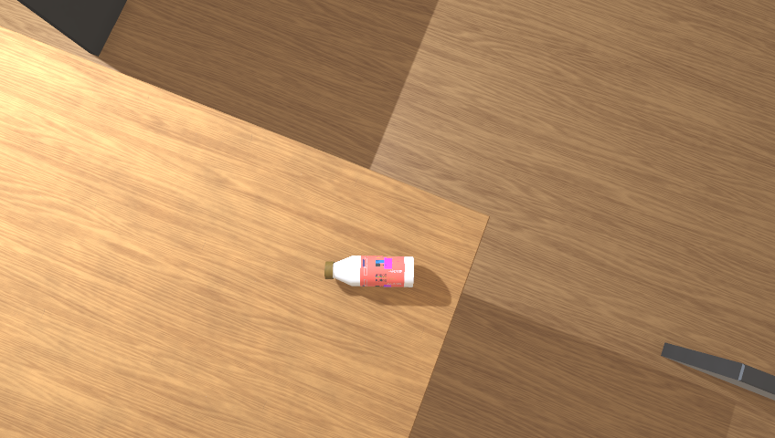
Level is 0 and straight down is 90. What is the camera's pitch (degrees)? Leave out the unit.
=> 83
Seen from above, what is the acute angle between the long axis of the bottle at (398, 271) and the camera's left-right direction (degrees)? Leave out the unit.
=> 1
